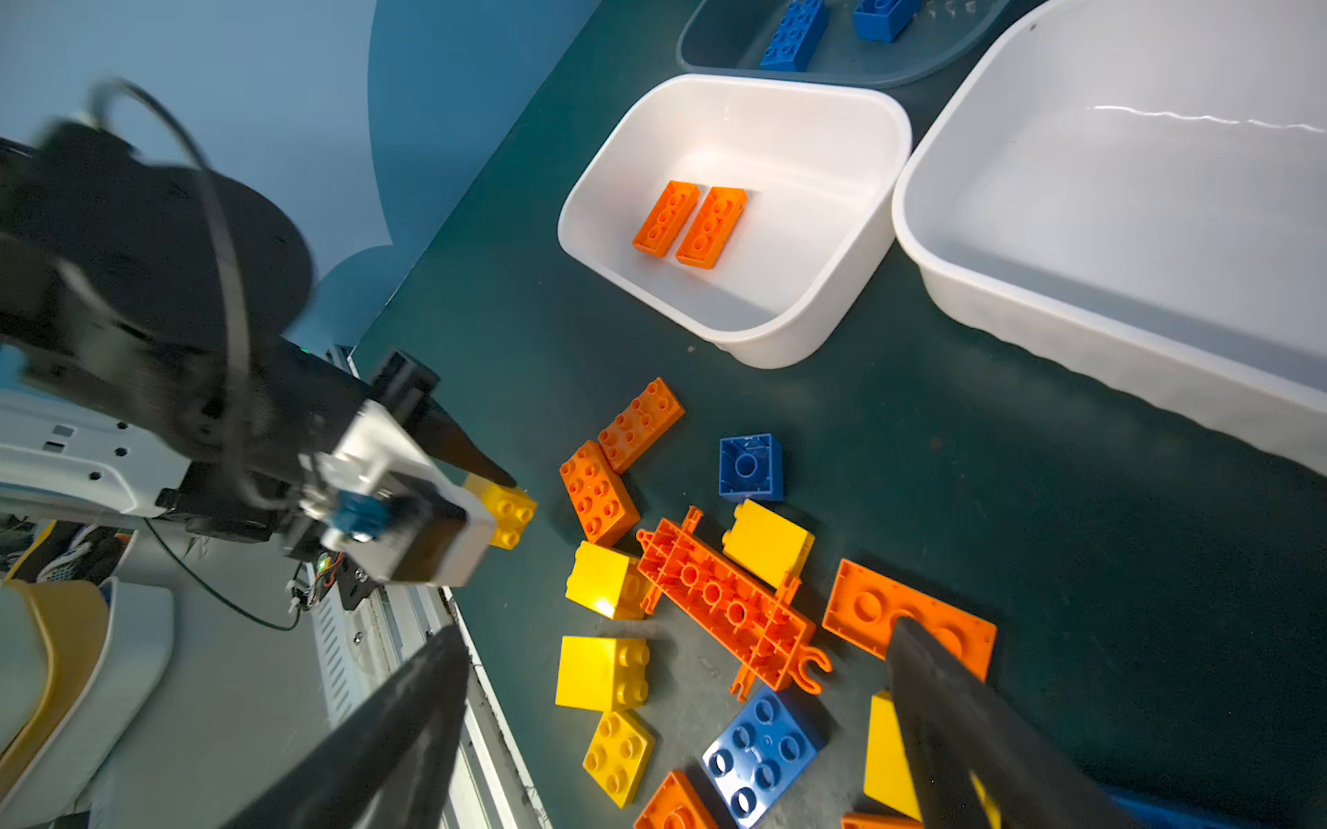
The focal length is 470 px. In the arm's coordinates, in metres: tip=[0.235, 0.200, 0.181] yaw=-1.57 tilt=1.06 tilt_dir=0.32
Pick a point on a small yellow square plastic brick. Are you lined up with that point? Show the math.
Small yellow square plastic brick: at (601, 666)
Going straight down, the gripper lands at: (827, 651)
Gap right in the picture ~ -0.118 m
Gap up in the picture ~ -0.005 m
Picture right, in the arm's axes = (cos(yaw), sin(yaw)) = (cos(-1.57), sin(-1.57)) = (0.001, -1.000)
Picture up, in the arm's axes = (-sin(yaw), cos(yaw)) = (1.000, 0.001)
Move = gap right * picture right + gap up * picture up = -0.118 * (0.001, -1.000) + (-0.005) * (1.000, 0.001) = (-0.005, 0.118) m
Goal = tip + move = (0.235, 0.200) + (-0.005, 0.118) = (0.230, 0.318) m
Distance to move = sqrt((-0.005)**2 + 0.118**2) = 0.118 m
Lined up (within 0.02 m)? 0.118 >= 0.02, so no
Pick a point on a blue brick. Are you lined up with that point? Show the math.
Blue brick: at (748, 456)
Going straight down, the gripper lands at: (827, 651)
Gap right in the picture ~ -0.026 m
Gap up in the picture ~ 0.093 m
Picture right, in the arm's axes = (cos(yaw), sin(yaw)) = (cos(-1.57), sin(-1.57)) = (0.001, -1.000)
Picture up, in the arm's axes = (-sin(yaw), cos(yaw)) = (1.000, 0.001)
Move = gap right * picture right + gap up * picture up = -0.026 * (0.001, -1.000) + 0.093 * (1.000, 0.001) = (0.093, 0.026) m
Goal = tip + move = (0.235, 0.200) + (0.093, 0.026) = (0.328, 0.226) m
Distance to move = sqrt(0.093**2 + 0.026**2) = 0.097 m
Lined up (within 0.02 m)? 0.097 >= 0.02, so no
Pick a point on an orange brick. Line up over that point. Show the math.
Orange brick: at (605, 510)
Going straight down, the gripper lands at: (827, 651)
Gap right in the picture ~ -0.128 m
Gap up in the picture ~ 0.079 m
Picture right, in the arm's axes = (cos(yaw), sin(yaw)) = (cos(-1.57), sin(-1.57)) = (0.001, -1.000)
Picture up, in the arm's axes = (-sin(yaw), cos(yaw)) = (1.000, 0.001)
Move = gap right * picture right + gap up * picture up = -0.128 * (0.001, -1.000) + 0.079 * (1.000, 0.001) = (0.079, 0.128) m
Goal = tip + move = (0.235, 0.200) + (0.079, 0.128) = (0.314, 0.328) m
Distance to move = sqrt(0.079**2 + 0.128**2) = 0.150 m
Lined up before moving (within 0.02 m)? 0.150 >= 0.02, so no
